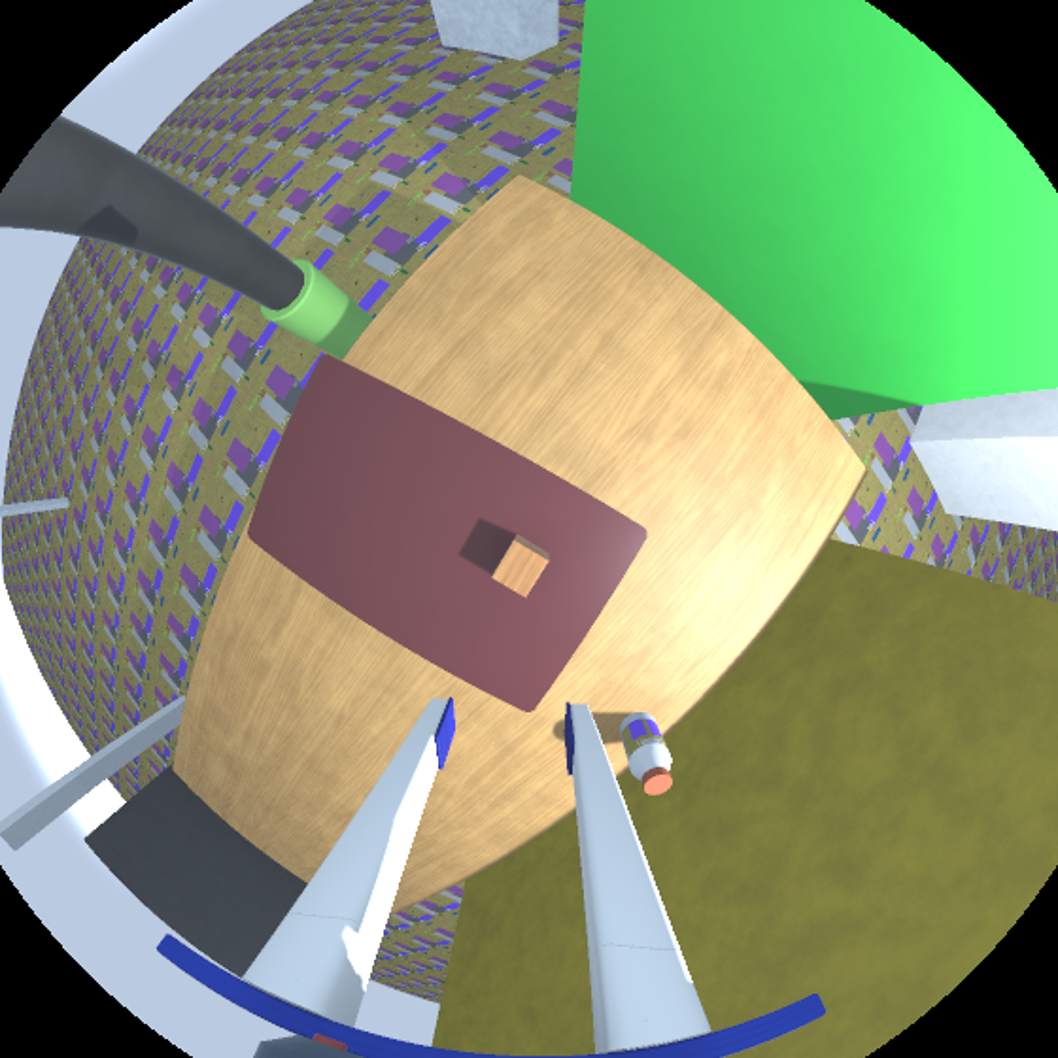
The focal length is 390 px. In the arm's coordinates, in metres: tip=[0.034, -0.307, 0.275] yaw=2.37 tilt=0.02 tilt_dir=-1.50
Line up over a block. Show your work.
Block: at (520, 565)
Spot straight below the gripper: (530, 574)
Error right in the picture: about -0.008 m
Error up in the picture: about 0.009 m
Picture right, in the arm's axes = (cos(yaw), sin(yaw)) = (cos(2.37), sin(2.37)) = (-0.717, 0.697)
Picture up, in the arm's axes = (-sin(yaw), cos(yaw)) = (-0.697, -0.717)
Move = error right * picture right + error up * picture up = -0.008 * (-0.717, 0.697) + 0.009 * (-0.697, -0.717) = (-0.001, -0.012) m
Target = tip + move = (0.034, -0.307) + (-0.001, -0.012) = (0.033, -0.319) m
Distance to move = sqrt((-0.001)^2 + (-0.012)^2) = 0.012 m
Lined up to begin with (within 0.02 m)? 0.012 < 0.02, so yes
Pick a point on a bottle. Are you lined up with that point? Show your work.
Bottle: at (647, 752)
Spot straight below the gripper: (530, 574)
Error right in the picture: about 0.126 m
Error up in the picture: about -0.184 m
Picture right, in the arm's axes = (cos(yaw), sin(yaw)) = (cos(2.37), sin(2.37)) = (-0.717, 0.697)
Picture up, in the arm's axes = (-sin(yaw), cos(yaw)) = (-0.697, -0.717)
Move = error right * picture right + error up * picture up = 0.126 * (-0.717, 0.697) + (-0.184) * (-0.697, -0.717) = (0.038, 0.220) m
Target = tip + move = (0.034, -0.307) + (0.038, 0.220) = (0.072, -0.087) m
Distance to move = sqrt(0.038^2 + 0.220^2) = 0.223 m
Lined up (within 0.02 m)? 0.223 >= 0.02, so no
